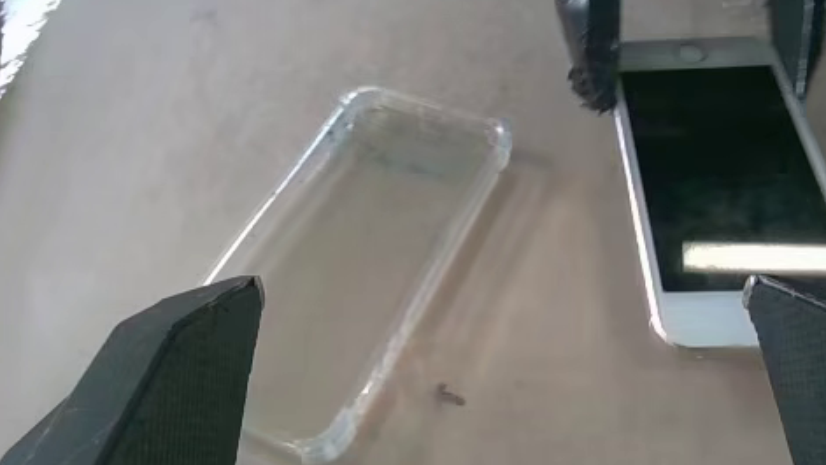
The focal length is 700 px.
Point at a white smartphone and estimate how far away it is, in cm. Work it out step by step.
Location: (732, 195)
Endpoints: (631, 205), (825, 170)
Size in the image = √((825 − 631)² + (205 − 170)²) = 197 px
True size ≈ 5.7 cm
Depth = focal length × true size ÷ size in the image = 700 × 5.7 ÷ 197 = 20.3 cm
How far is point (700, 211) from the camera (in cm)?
19.6
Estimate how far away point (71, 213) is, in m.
0.225
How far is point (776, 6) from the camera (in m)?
0.225
